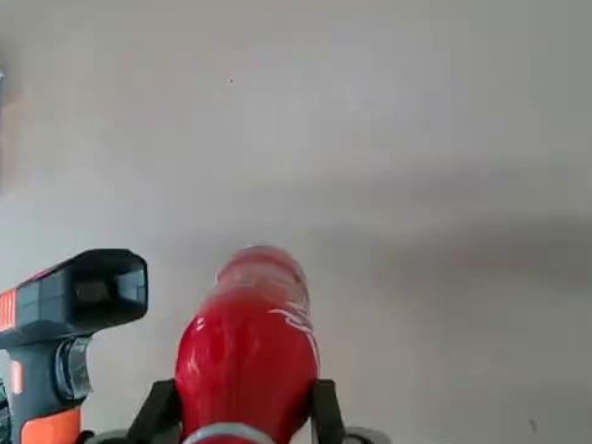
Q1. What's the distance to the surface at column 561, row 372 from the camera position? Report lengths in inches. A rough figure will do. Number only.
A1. 16

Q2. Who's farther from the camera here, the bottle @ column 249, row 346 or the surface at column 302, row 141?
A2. surface at column 302, row 141

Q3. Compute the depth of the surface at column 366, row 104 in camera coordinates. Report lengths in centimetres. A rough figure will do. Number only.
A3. 46

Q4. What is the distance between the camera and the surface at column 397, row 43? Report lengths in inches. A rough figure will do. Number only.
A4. 17

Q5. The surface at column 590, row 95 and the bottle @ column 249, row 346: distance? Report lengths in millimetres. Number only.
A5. 341

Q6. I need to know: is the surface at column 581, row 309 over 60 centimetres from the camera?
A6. no

